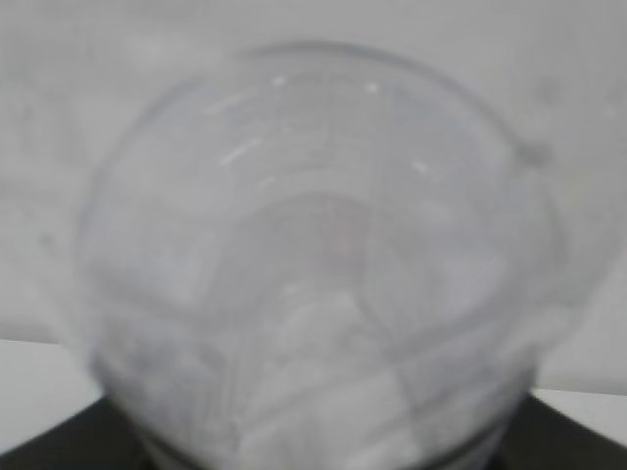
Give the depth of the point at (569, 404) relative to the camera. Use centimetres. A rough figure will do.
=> ~37 centimetres
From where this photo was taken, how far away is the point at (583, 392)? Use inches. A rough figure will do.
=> ~16 inches
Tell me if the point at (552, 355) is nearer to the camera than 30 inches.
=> yep
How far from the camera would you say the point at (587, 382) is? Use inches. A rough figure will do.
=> ~16 inches
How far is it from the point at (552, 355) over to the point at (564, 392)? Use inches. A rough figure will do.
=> ~1 inch
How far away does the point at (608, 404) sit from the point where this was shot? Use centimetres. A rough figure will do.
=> ~37 centimetres
